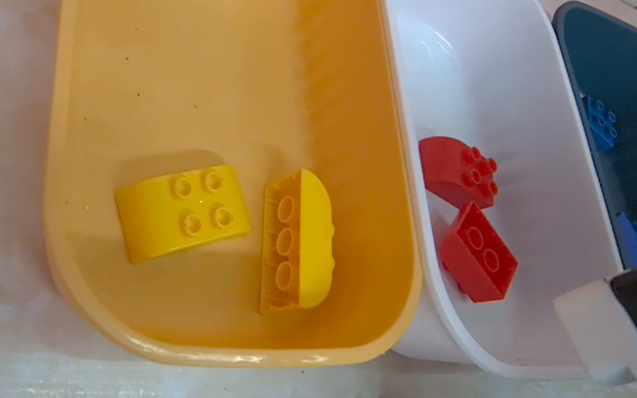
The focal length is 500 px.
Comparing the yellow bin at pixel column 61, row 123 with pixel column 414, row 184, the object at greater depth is pixel column 414, row 184.
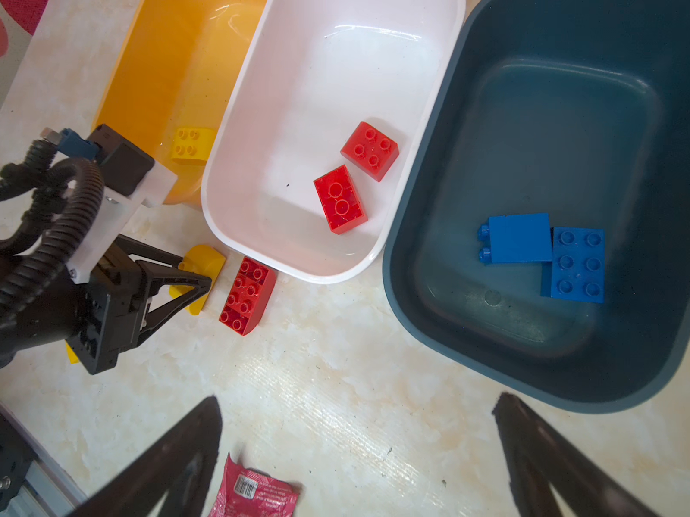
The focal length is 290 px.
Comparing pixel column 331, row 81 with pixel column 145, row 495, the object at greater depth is pixel column 331, row 81.
